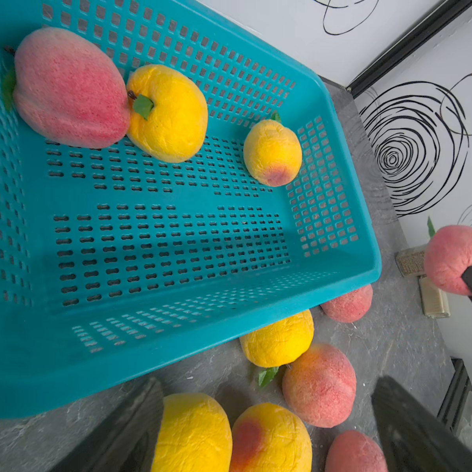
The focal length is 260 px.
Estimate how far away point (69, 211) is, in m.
0.215
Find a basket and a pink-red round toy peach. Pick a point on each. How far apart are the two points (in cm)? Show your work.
Basket: pixel (89, 264), depth ≈ 21.6 cm
Pink-red round toy peach: pixel (344, 308), depth ≈ 34.7 cm
Difference across the image ≈ 25.6 cm
Depth difference = 34.7 - 21.6 = 13.1 cm
Straight-line distance = sqrt(difference across the image^2 + depth difference^2) = sqrt(25.6^2 + 13.1^2) = 28.8 cm
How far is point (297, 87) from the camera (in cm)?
34.6
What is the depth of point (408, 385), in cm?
48.1
